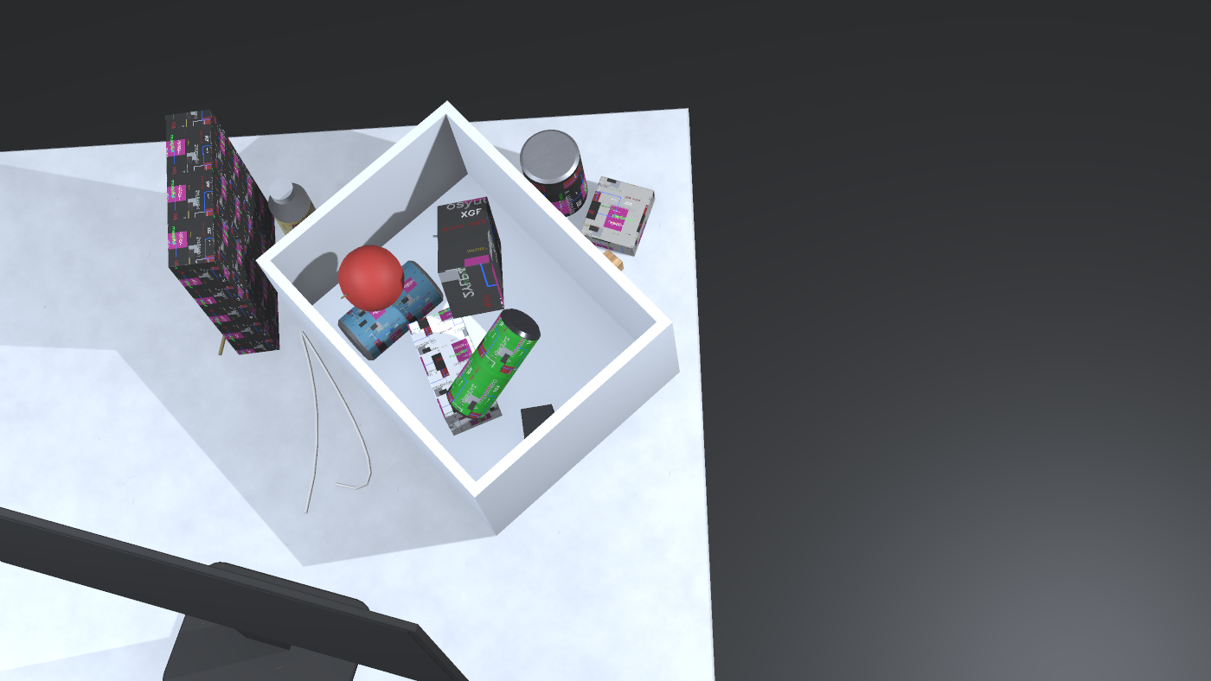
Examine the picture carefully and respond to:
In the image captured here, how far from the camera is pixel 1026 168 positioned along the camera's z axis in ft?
9.804

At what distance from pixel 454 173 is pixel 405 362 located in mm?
254

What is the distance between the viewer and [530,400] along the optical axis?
223.8cm

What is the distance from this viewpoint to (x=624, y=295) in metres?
2.119

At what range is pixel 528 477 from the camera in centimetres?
211.2

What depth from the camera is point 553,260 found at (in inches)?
90.59

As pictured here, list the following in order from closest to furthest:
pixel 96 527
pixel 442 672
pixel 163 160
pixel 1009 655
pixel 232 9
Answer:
pixel 442 672
pixel 96 527
pixel 163 160
pixel 1009 655
pixel 232 9

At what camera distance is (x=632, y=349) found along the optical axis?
6.795 feet

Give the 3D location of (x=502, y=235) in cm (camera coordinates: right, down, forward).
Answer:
(-13.0, -13.4, 231.9)

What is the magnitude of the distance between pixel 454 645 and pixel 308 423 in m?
0.339

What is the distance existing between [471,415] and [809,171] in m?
1.087

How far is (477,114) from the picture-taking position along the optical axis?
10.213 feet

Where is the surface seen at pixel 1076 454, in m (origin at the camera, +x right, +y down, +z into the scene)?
(0.726, 0.175, 2.813)

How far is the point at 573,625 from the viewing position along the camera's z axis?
2.138 metres

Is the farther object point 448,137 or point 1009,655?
point 1009,655

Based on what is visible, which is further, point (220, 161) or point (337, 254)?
point (337, 254)

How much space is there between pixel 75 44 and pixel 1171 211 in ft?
6.237
